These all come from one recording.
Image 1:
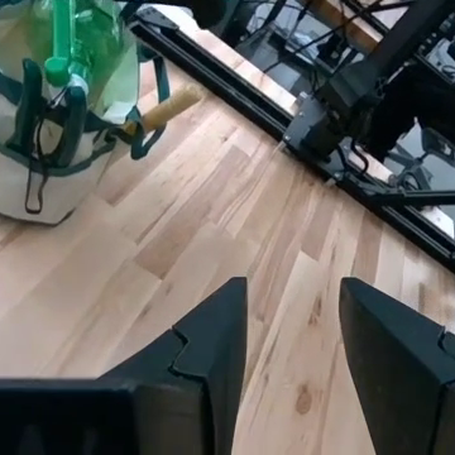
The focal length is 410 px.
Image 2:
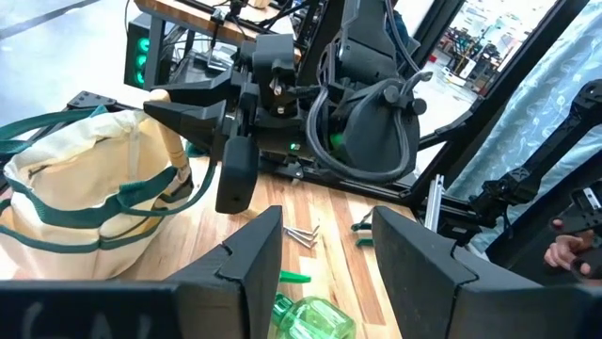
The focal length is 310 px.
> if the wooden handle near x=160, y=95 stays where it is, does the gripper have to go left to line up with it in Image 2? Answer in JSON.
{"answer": true}
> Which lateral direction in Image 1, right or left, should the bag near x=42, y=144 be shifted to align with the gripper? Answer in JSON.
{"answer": "right"}
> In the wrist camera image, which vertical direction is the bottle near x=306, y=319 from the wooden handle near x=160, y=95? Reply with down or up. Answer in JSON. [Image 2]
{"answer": "down"}
